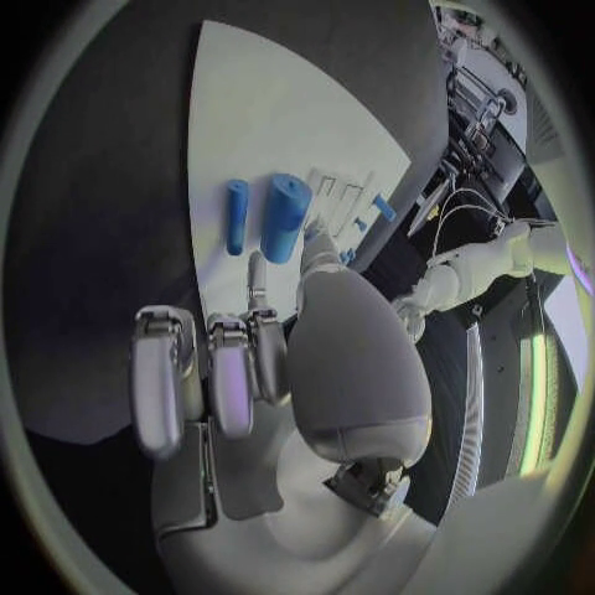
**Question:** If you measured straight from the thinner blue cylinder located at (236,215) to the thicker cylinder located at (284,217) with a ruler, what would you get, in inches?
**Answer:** 1.4 inches

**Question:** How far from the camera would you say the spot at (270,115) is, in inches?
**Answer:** 3.3 inches

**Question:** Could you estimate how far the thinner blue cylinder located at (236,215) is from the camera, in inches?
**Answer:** 4.1 inches

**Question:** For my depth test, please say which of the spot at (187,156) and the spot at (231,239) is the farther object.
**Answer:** the spot at (231,239)

